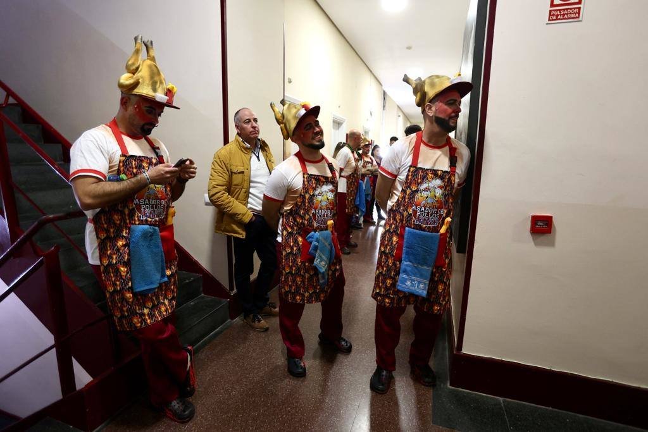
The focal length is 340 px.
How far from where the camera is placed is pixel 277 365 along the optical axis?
2.15 m

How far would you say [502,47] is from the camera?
5.26 feet

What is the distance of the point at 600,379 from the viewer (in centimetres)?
172

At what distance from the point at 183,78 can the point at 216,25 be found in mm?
462

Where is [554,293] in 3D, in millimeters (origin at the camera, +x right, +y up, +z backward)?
(1181, -400, -1730)

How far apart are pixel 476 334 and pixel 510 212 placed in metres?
0.70

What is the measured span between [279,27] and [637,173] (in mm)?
3122

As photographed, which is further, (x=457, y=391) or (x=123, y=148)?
(x=457, y=391)

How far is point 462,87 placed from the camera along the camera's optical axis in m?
1.59

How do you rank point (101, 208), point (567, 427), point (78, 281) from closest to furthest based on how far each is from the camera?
point (101, 208) → point (567, 427) → point (78, 281)

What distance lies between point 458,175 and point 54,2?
11.7 ft

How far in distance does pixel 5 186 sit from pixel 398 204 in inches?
83.9

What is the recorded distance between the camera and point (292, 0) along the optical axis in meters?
3.72

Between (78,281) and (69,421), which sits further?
(78,281)

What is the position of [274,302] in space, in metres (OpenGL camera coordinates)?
(-0.44, -0.77, -3.03)

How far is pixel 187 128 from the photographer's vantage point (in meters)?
2.59

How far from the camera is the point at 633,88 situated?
1.49 m

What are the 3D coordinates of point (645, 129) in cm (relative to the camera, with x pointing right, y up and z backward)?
(144, 39, -151)

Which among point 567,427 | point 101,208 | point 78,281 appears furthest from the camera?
point 78,281

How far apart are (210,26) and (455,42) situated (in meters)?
5.08

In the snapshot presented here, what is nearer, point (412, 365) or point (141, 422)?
point (141, 422)

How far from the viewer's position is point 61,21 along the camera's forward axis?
285 centimetres

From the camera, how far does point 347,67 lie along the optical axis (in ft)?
20.1
